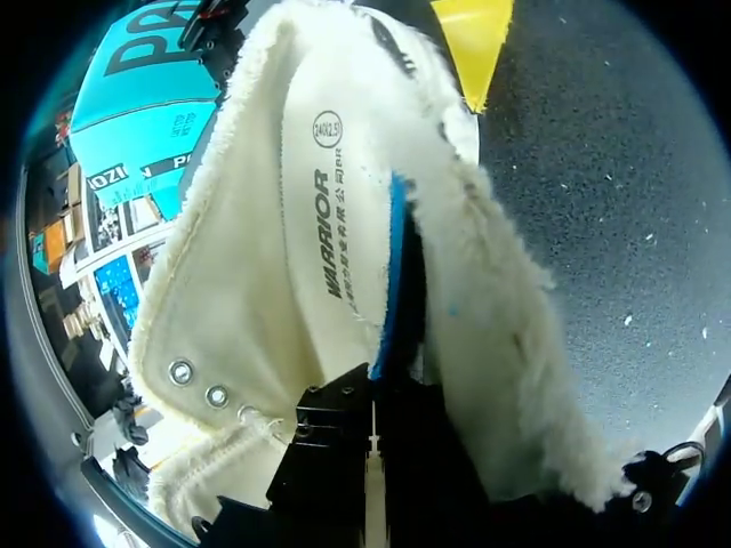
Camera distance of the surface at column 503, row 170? approximately 61 millimetres
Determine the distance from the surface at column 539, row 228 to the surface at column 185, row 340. approximately 121 millimetres
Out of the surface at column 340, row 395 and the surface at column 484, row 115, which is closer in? the surface at column 484, row 115
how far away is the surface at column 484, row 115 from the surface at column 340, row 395 approximately 106 millimetres
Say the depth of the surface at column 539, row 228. approximately 60 millimetres
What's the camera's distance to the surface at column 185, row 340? approximately 62 millimetres
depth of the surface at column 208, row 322 approximately 69 millimetres
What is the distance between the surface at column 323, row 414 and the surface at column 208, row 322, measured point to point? approximately 51 millimetres
